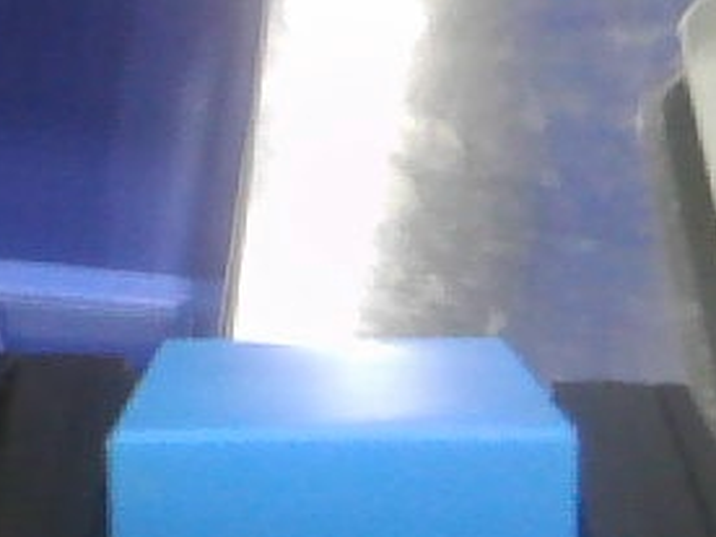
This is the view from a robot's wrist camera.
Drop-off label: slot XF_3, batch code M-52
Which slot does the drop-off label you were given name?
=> The label names slot XF_3.
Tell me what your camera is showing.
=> It shows a light blue block between dark gripper parts, above a shiny, glare-lit surface with a dark blue object to the left.
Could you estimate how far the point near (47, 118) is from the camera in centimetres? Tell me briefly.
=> About 101.9cm.
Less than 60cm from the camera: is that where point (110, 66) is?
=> no
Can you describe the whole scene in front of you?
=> A bright blue block sits at the bottom of the view, with dark gripper parts on either side of it. Behind it is a shiny greyish surface with a strong white glare running down it. A dark blue object fills the left side, and part of a pale object shows at the right edge.
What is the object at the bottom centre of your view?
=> A bright blue block
